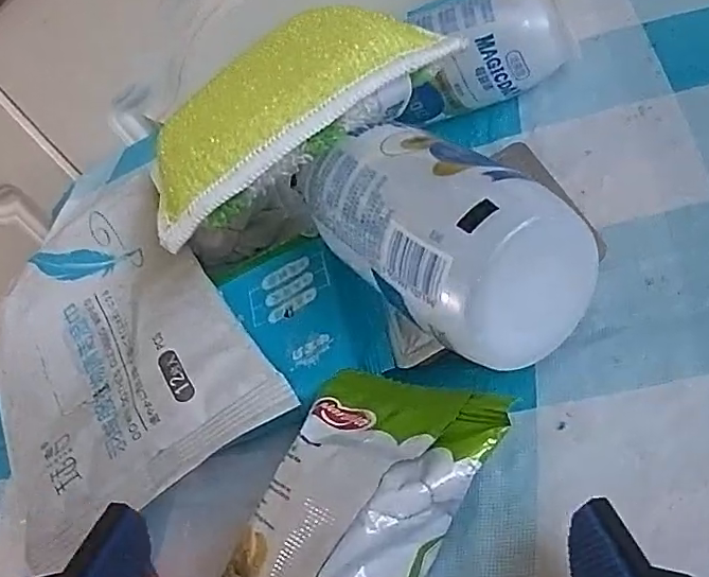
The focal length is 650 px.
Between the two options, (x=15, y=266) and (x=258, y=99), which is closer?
(x=258, y=99)

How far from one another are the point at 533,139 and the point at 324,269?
8.5 cm

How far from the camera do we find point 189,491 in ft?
0.616

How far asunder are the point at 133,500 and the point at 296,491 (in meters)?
0.060

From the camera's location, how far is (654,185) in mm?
175

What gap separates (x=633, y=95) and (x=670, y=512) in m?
0.147

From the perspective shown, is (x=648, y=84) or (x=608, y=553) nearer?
(x=608, y=553)

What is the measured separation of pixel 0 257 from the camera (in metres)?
0.564

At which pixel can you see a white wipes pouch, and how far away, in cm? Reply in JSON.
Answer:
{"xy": [117, 369], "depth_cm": 19.5}

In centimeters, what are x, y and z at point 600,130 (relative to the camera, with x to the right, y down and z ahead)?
(8.1, -5.3, 20.1)

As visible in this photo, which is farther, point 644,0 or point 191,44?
point 191,44

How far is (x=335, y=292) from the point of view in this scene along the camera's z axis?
0.636 feet

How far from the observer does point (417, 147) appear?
0.491 ft

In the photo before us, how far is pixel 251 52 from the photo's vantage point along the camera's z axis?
0.801 feet

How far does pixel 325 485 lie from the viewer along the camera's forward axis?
0.129m

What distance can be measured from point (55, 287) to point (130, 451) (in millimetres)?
81

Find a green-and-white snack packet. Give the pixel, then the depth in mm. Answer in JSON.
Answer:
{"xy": [350, 541], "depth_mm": 120}

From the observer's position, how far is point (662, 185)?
0.173 metres

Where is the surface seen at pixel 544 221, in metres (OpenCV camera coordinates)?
(0.036, -0.013, 0.122)

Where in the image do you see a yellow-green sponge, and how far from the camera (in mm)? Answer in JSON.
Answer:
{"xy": [278, 105], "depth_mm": 167}
